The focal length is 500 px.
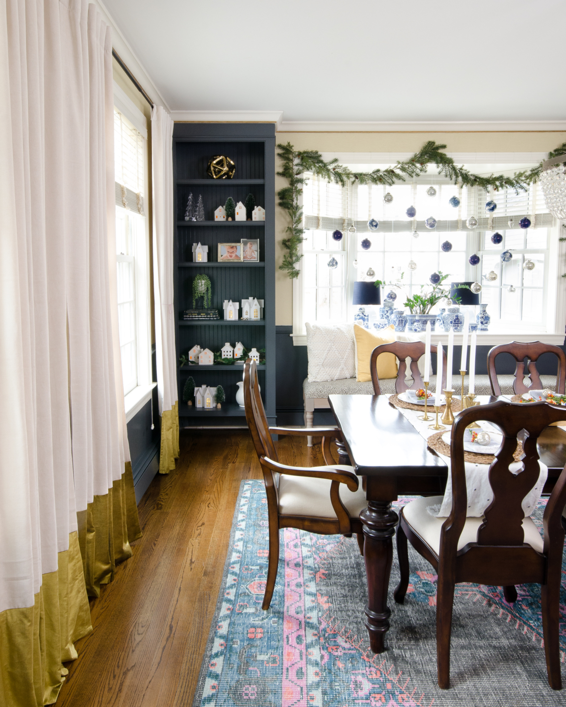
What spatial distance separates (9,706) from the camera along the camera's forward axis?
1.47 m

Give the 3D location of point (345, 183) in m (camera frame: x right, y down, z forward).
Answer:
(0.59, -1.62, 4.74)

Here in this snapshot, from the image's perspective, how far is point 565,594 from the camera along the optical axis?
2195 millimetres

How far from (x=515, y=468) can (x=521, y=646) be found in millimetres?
696

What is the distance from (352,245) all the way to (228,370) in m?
1.75

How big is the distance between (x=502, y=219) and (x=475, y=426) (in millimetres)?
3344

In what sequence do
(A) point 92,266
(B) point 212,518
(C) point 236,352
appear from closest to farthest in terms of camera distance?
1. (A) point 92,266
2. (B) point 212,518
3. (C) point 236,352

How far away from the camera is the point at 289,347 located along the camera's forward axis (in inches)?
187

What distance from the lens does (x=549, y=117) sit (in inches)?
173

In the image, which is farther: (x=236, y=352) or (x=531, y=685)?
(x=236, y=352)

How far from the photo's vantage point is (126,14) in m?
2.59

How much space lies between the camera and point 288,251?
15.1 ft

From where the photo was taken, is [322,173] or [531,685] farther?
[322,173]

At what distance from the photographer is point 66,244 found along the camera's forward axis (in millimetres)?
1867

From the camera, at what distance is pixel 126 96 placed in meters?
3.02

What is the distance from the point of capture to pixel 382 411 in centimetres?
255

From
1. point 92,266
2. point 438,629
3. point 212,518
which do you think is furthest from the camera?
point 212,518

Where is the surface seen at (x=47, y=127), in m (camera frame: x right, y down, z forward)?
(-0.81, -0.77, 1.71)

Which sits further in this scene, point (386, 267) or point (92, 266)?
point (386, 267)

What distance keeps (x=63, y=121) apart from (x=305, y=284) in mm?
3227

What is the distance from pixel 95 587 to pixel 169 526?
2.32 feet

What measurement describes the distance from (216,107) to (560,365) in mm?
3196

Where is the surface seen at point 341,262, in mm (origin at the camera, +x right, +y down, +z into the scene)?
(579, -903, 4961)
